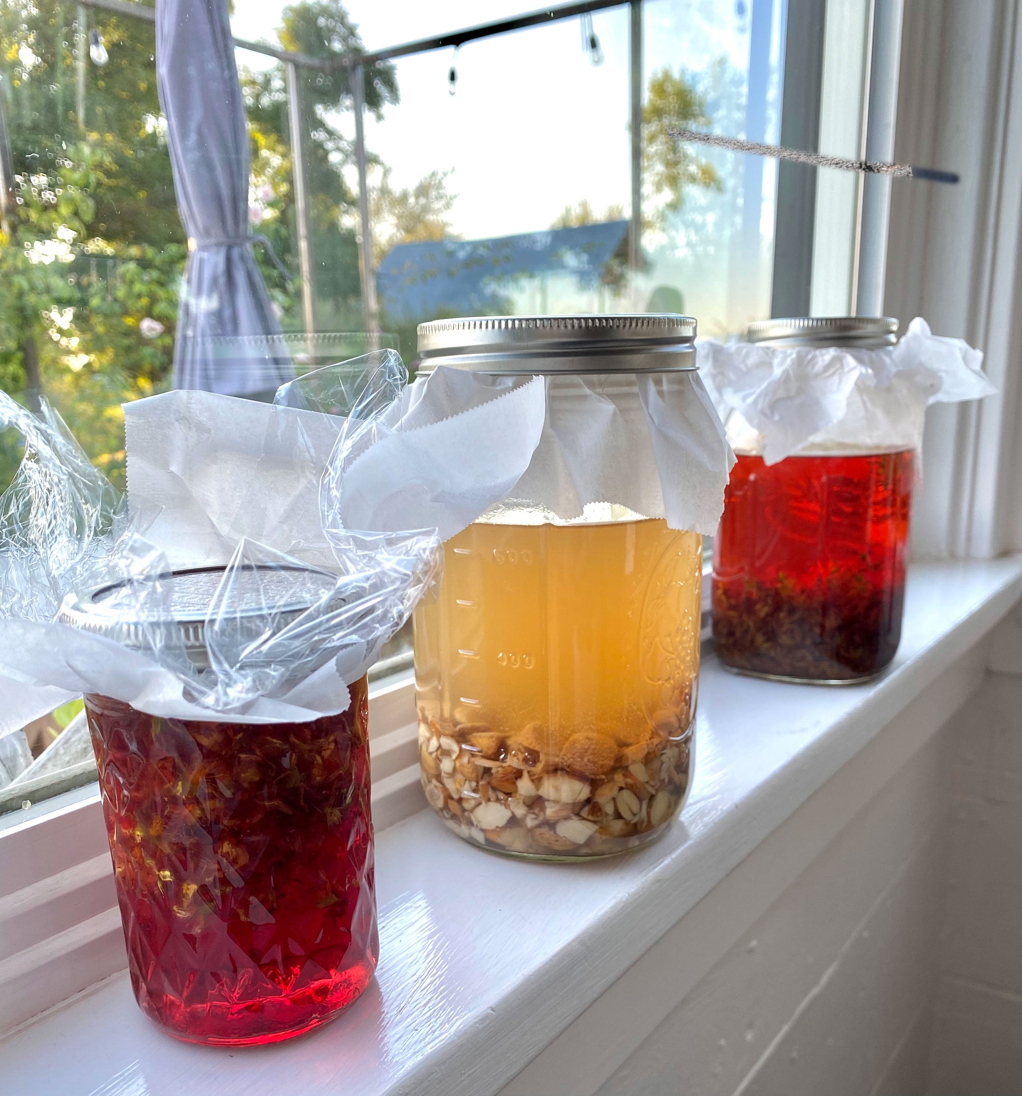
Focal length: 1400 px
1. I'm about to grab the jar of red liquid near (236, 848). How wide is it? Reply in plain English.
Roughly 72 mm.
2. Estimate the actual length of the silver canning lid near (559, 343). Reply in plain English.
My estimate is 88 mm.
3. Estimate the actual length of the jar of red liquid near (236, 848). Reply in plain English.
It comes to about 134 mm.
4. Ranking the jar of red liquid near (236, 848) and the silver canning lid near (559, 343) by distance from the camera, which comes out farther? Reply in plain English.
It's the silver canning lid.
